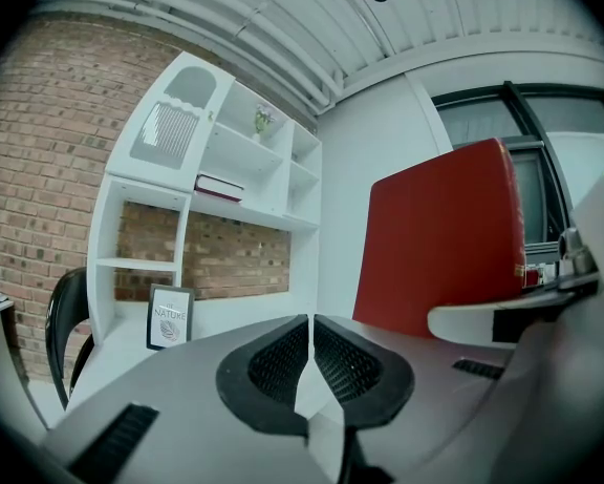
[request] depth check: the shelf at [214, 202] vs the surface at [381, 297], which is farther
[reply] the shelf at [214, 202]
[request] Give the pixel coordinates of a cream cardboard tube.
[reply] no cream cardboard tube in this image
